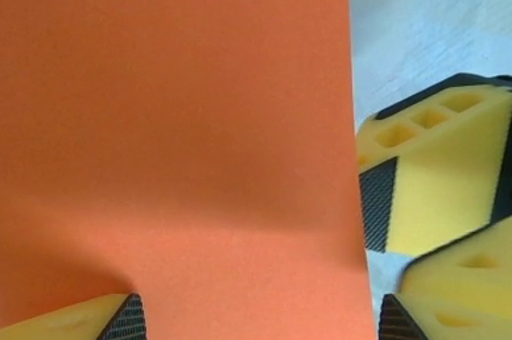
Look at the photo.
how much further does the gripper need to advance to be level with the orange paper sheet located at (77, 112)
0.3 in
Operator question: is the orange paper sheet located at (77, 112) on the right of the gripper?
No
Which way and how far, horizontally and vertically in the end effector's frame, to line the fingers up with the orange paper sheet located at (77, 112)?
1.2 in left, then 1.5 in up
